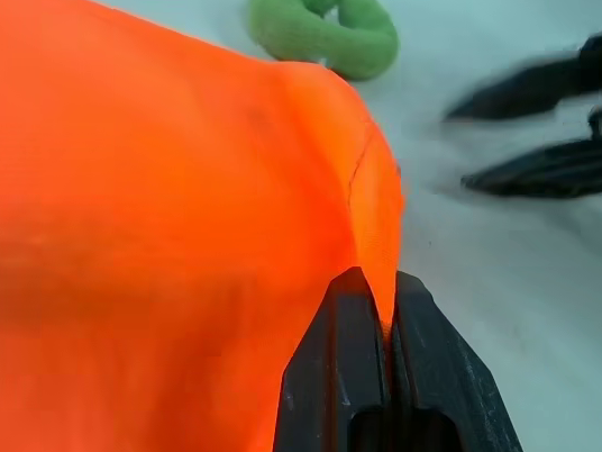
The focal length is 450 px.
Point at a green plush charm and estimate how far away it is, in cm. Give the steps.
Location: (288, 7)
Endpoints: (249, 29), (394, 29)
Size in pixels = 394 - 249 = 145 px
True size ~ 7.4 cm
Depth = focal length * true size / size in pixels = 450 * 7.4 / 145 = 23.0 cm
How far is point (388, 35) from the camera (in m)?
0.22
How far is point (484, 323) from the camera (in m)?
0.17
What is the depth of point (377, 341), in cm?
6.8
